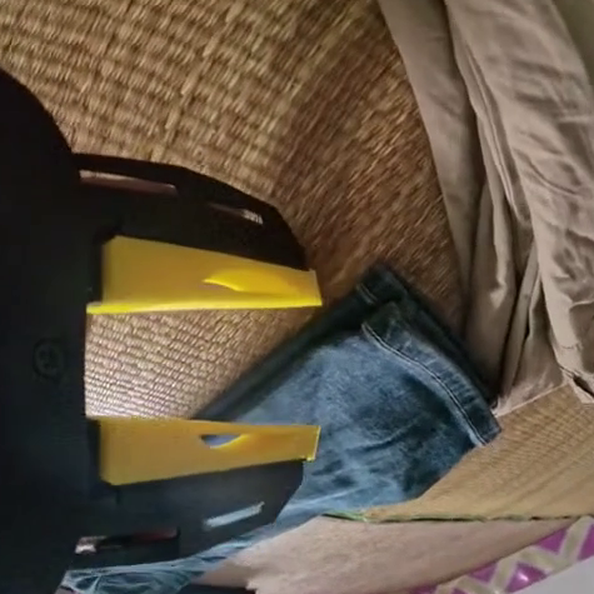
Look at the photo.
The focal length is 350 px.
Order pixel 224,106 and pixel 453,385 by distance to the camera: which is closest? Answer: Pixel 224,106.
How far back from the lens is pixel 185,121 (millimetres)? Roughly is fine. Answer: About 184 millimeters.
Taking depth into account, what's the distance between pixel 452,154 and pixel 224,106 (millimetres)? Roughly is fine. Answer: About 136 millimeters.
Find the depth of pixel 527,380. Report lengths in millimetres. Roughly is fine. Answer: About 299 millimeters.
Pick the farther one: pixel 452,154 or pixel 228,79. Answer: Pixel 452,154.
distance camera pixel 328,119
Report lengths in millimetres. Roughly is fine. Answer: About 194 millimeters.
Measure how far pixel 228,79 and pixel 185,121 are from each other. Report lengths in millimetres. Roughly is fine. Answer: About 33 millimeters.
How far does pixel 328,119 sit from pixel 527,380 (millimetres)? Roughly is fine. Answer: About 299 millimeters.
